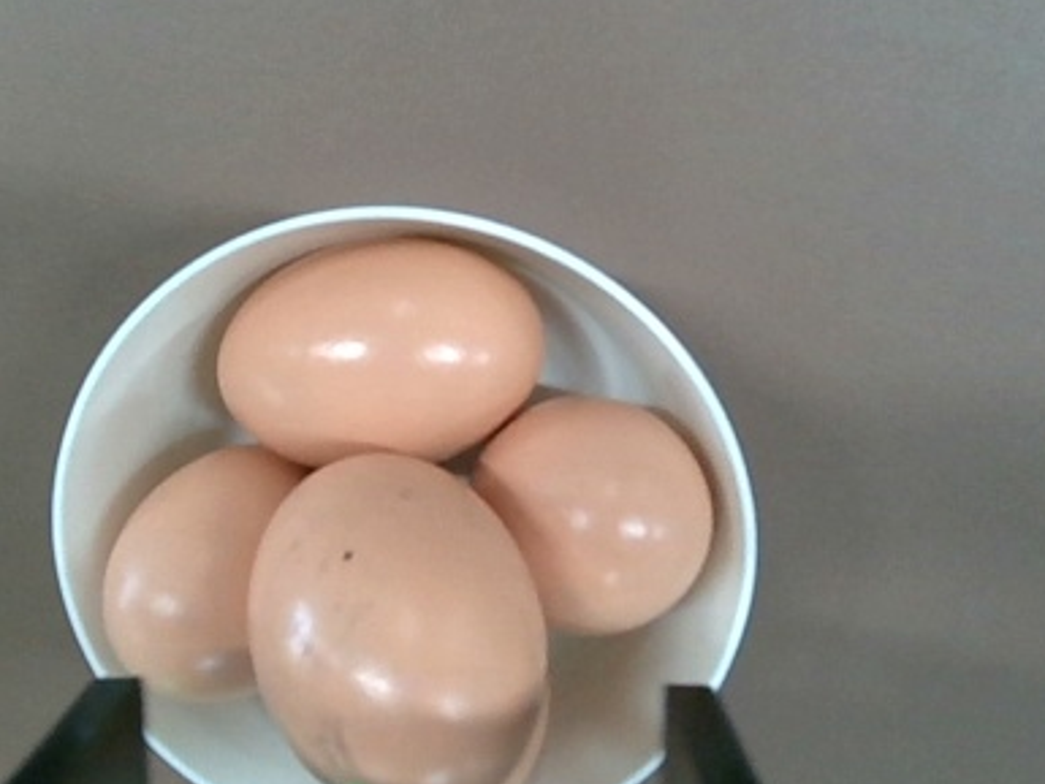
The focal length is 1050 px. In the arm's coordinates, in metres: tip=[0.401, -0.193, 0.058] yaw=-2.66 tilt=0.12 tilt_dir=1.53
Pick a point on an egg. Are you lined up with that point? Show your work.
Egg: pixel (397, 630)
Going straight down, the gripper lands at: (412, 720)
Error right in the picture ≈ 0.001 m
Error up in the picture ≈ 0.023 m
Picture right, in the arm's axes = (cos(yaw), sin(yaw)) = (cos(-2.66), sin(-2.66)) = (-0.886, -0.463)
Picture up, in the arm's axes = (-sin(yaw), cos(yaw)) = (0.463, -0.886)
Move = error right · picture right + error up · picture up = 0.001 · (-0.886, -0.463) + 0.023 · (0.463, -0.886) = (0.010, -0.021) m
Target = tip + move = (0.401, -0.193) + (0.010, -0.021) = (0.411, -0.214) m
Distance to move = √(0.010² + (-0.021)²) = 0.023 m
Lined up (within 0.02 m)? 0.023 ≥ 0.02, so no
